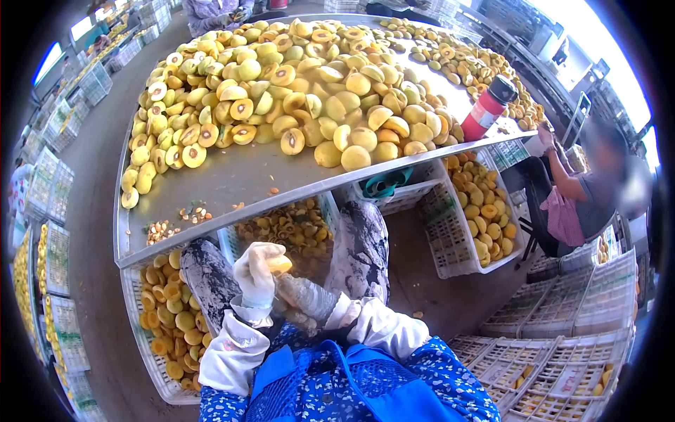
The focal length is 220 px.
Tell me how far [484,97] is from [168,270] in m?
1.099

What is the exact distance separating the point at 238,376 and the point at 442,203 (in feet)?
2.683

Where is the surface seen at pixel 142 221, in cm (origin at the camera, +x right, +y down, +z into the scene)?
(-51.1, 0.9, 39.9)

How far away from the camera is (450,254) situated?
0.747 metres

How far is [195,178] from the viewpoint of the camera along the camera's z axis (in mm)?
461

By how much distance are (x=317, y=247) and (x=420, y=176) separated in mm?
476

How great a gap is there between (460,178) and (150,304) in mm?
1199

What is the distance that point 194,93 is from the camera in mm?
445

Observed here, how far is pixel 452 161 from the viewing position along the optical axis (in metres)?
0.772

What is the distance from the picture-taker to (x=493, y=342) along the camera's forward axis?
519 millimetres

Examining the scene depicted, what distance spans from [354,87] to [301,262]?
0.520 metres

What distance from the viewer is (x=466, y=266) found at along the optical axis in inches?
25.59

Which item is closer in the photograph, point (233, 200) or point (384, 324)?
point (384, 324)

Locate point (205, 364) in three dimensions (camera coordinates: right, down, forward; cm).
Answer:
(-21.8, 24.6, 25.2)

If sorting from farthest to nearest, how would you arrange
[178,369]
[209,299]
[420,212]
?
1. [420,212]
2. [178,369]
3. [209,299]

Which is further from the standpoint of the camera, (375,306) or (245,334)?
(375,306)

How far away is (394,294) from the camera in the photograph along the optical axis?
784 millimetres

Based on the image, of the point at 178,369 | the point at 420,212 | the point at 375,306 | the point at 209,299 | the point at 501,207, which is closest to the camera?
the point at 375,306

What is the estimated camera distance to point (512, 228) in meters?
0.645

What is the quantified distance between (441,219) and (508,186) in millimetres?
429

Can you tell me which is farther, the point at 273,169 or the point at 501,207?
the point at 501,207

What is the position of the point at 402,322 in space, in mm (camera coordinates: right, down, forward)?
(121, 185, 342)

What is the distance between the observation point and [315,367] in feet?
0.920
